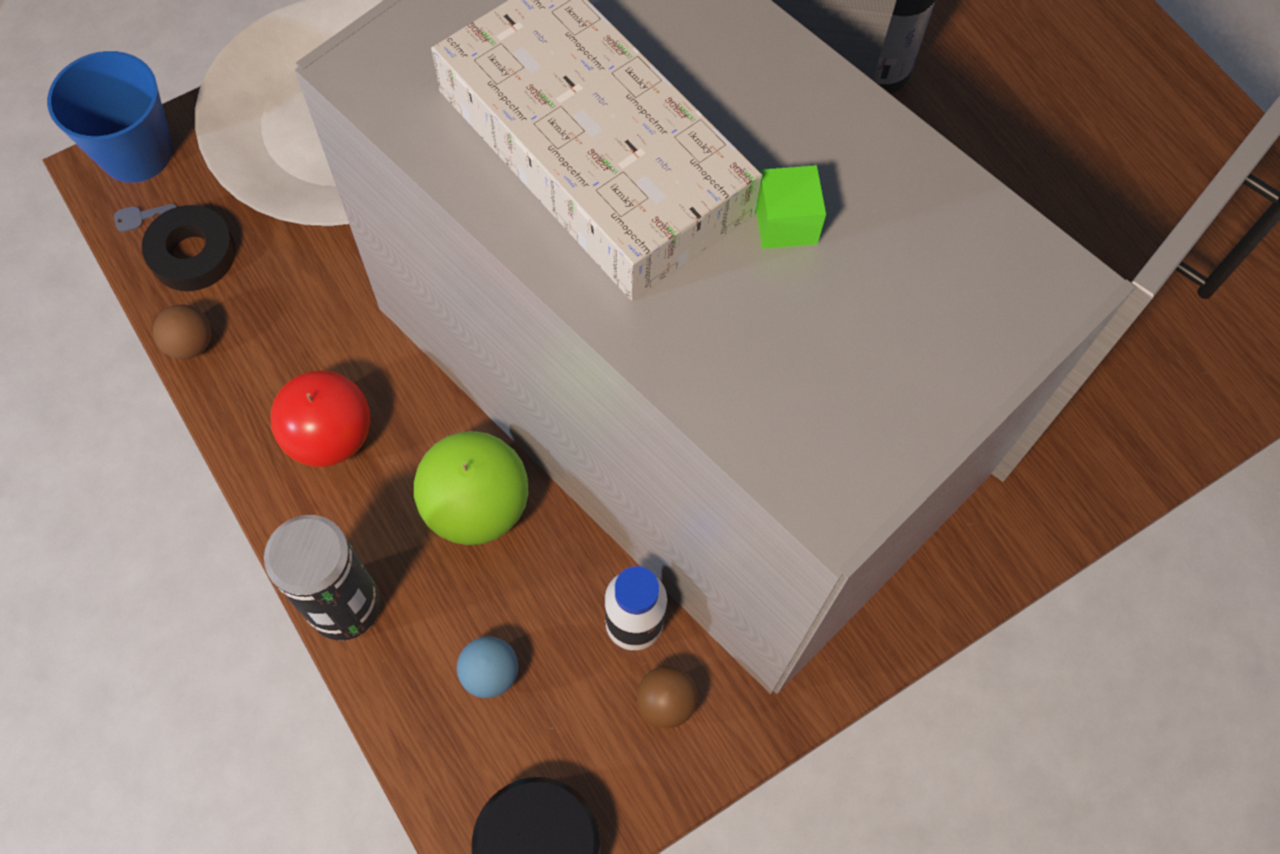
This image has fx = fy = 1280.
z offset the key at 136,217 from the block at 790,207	368 mm
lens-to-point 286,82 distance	1110 mm
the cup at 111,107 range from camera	1069 mm
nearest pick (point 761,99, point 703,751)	Point 761,99
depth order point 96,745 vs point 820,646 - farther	Point 96,745
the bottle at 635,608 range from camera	846 mm
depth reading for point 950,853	1597 mm
